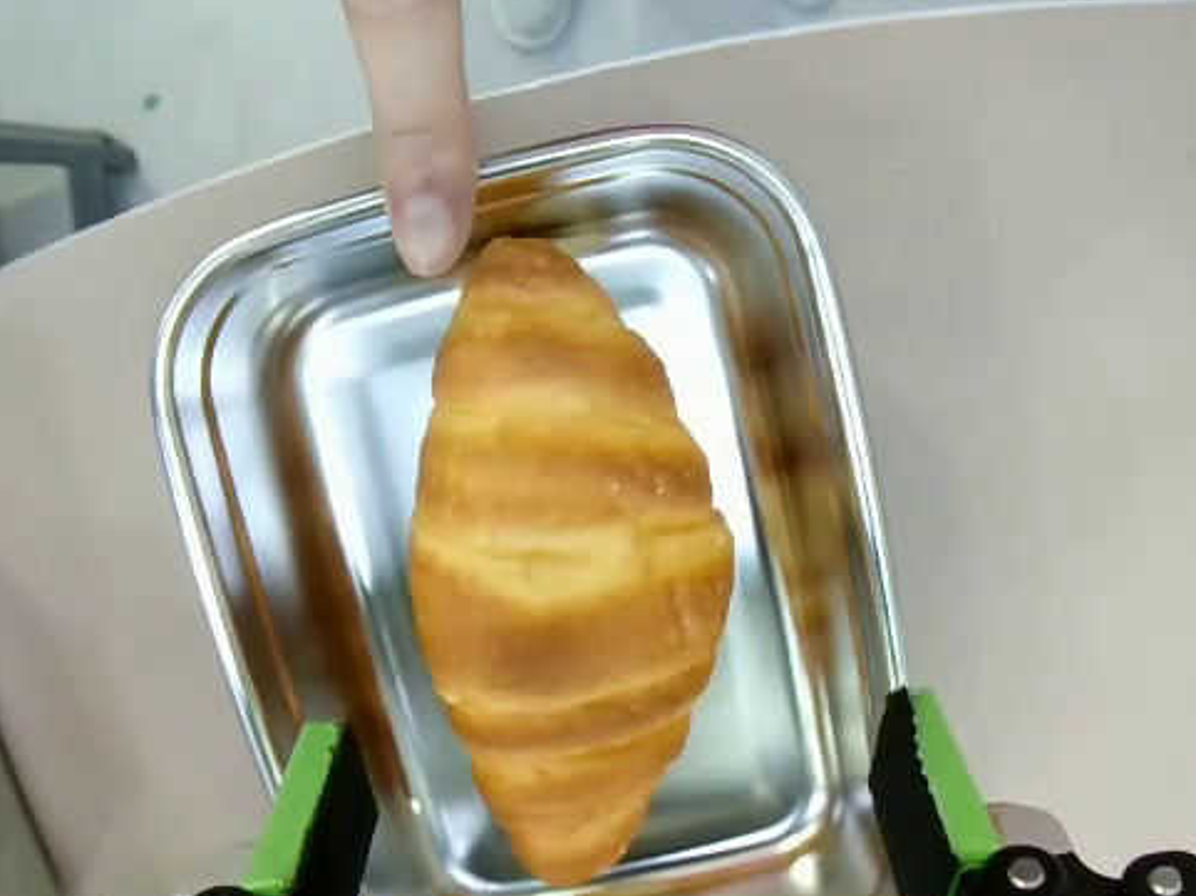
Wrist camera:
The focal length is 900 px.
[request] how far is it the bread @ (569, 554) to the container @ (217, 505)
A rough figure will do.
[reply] Roughly 3 inches
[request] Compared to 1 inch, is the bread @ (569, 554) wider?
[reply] Yes
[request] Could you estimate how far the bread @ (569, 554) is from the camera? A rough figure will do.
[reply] Roughly 7 inches
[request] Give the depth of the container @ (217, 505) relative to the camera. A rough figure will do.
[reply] Roughly 7 inches
